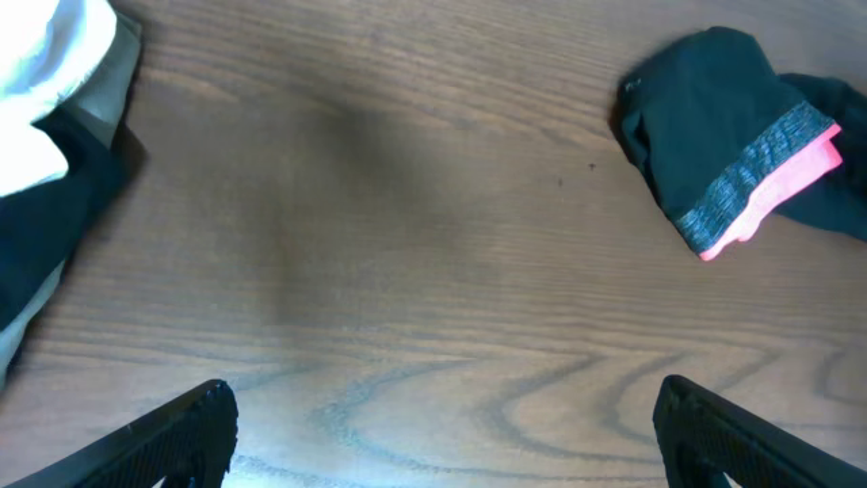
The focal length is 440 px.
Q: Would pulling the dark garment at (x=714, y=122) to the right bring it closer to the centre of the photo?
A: no
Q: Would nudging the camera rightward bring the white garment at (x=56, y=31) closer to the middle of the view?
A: no
